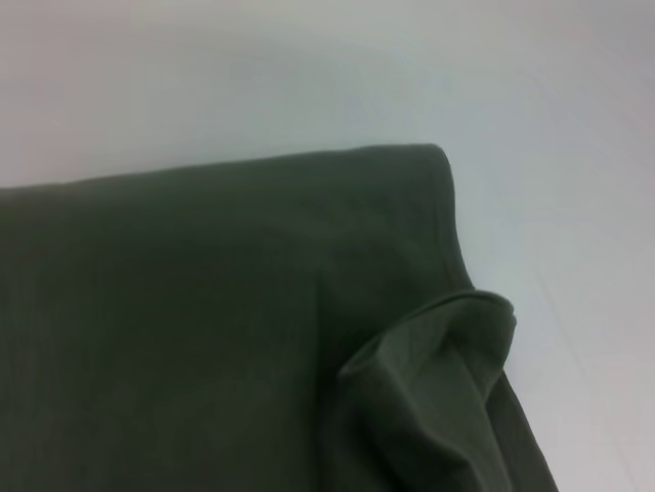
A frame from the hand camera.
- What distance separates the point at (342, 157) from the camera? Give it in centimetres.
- About 30.2 cm from the camera.
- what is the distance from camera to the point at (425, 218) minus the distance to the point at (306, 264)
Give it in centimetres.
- 5.2 cm.
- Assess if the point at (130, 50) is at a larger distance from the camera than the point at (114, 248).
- Yes.
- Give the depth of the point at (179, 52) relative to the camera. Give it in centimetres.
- Maybe 27.8 cm.
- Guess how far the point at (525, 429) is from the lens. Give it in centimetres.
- Its depth is about 28.7 cm.
